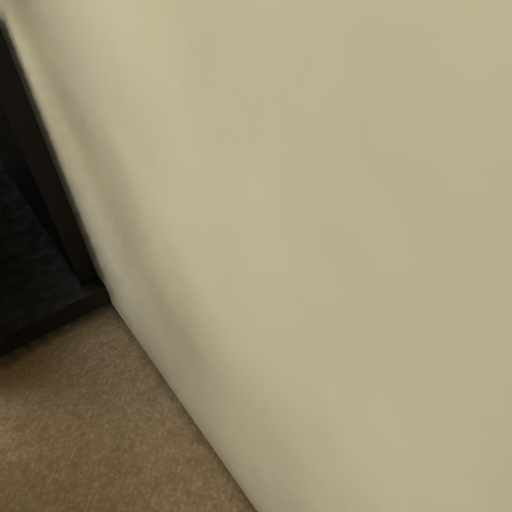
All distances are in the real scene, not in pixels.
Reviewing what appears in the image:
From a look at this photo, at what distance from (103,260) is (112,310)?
32.9 centimetres

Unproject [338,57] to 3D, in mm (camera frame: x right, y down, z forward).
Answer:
(45, -108, 210)

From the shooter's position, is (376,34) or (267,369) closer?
(376,34)

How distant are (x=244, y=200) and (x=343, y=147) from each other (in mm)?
137

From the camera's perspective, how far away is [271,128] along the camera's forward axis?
0.280 metres

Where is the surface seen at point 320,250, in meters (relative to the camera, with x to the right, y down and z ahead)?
(0.050, -0.004, 0.296)

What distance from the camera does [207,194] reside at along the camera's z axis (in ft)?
1.344

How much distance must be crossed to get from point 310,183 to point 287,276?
106 mm

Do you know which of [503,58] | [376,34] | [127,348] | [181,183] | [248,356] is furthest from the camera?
[127,348]

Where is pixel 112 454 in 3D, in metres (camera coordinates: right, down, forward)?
(-0.391, 0.541, 1.051)

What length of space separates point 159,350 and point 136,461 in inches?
11.72

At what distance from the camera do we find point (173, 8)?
312 millimetres

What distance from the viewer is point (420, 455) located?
0.308m

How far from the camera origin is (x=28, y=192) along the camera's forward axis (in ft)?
4.706

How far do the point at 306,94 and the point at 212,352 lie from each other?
19.86 inches

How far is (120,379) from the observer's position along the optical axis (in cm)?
121.9

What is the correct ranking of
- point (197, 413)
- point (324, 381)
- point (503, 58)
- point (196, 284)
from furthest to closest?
point (197, 413), point (196, 284), point (324, 381), point (503, 58)

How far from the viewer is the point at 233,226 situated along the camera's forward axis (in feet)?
1.292

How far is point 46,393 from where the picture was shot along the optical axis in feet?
3.886

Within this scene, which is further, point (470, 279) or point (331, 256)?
point (331, 256)

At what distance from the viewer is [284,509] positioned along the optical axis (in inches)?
28.62

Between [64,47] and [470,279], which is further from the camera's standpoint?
[64,47]

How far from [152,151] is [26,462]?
39.72 inches
